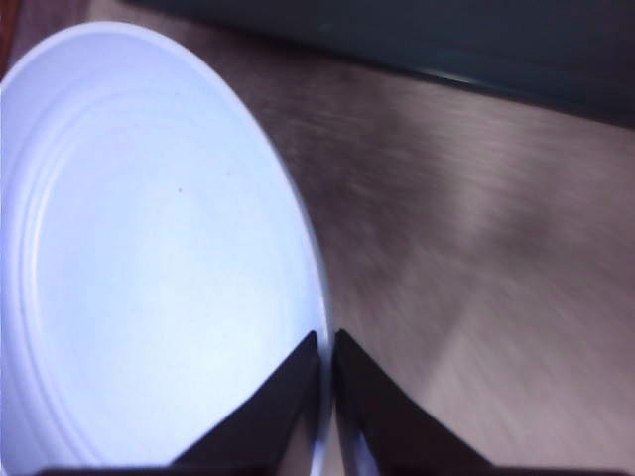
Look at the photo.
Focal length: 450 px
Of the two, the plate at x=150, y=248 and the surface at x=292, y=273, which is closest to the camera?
Closer: the surface at x=292, y=273
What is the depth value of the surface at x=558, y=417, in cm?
Maybe 15.0 centimetres.
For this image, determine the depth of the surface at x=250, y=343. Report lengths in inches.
Close to 5.4 inches.
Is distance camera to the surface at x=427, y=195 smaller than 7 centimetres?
no
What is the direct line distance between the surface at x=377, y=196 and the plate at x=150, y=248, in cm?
I'd say 8.6 centimetres.
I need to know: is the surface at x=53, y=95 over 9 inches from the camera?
no
